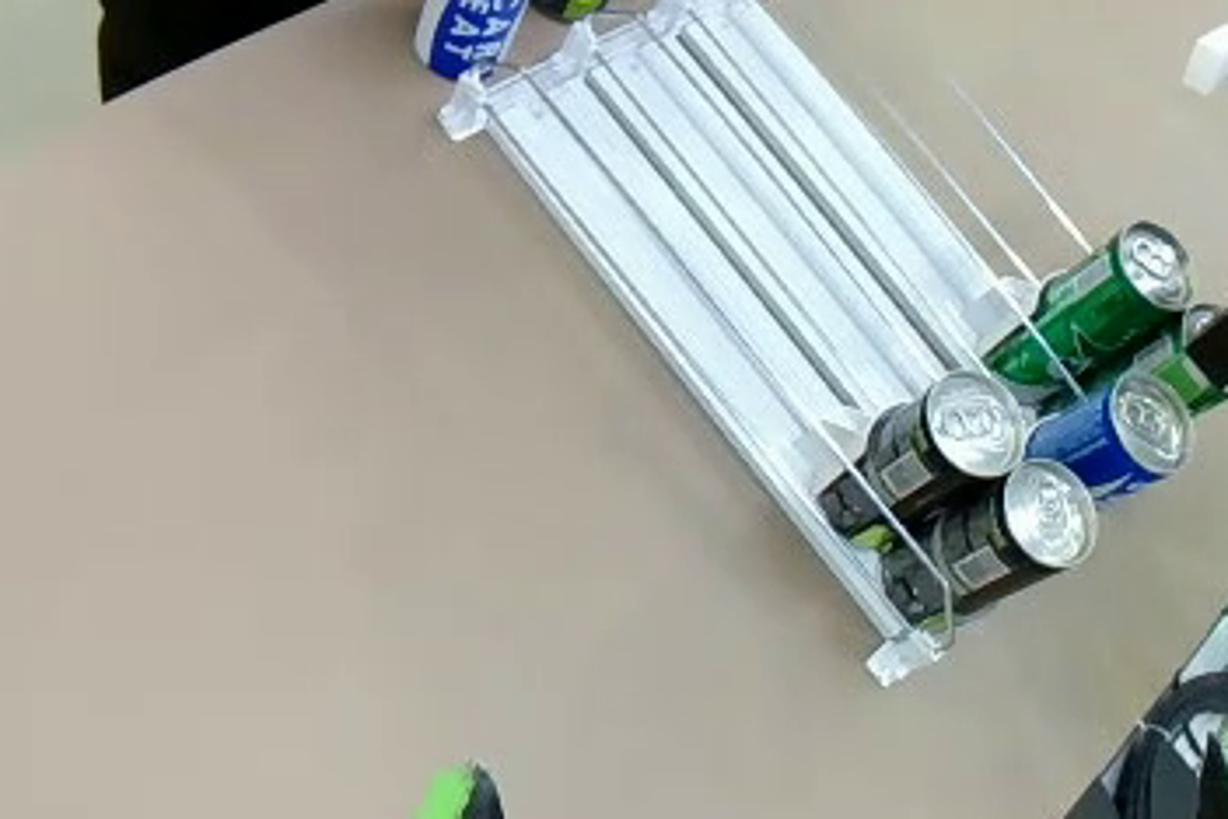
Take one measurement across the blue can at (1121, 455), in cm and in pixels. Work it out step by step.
Real size: about 5.2 cm
Edges: (1086, 396), (1142, 489)
Apparent size = sqrt((1142 - 1086)^2 + (489 - 396)^2) = 109 px
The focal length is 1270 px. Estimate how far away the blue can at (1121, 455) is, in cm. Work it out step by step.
Depth = focal length * real size / apparent size = 1270 * 5.2 / 109 = 60.6 cm
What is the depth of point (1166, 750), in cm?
86.0
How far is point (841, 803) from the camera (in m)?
0.604
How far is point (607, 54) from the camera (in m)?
0.691
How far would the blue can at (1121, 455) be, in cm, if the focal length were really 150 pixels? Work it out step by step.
Depth = focal length * real size / apparent size = 150 * 5.2 / 109 = 7.2 cm
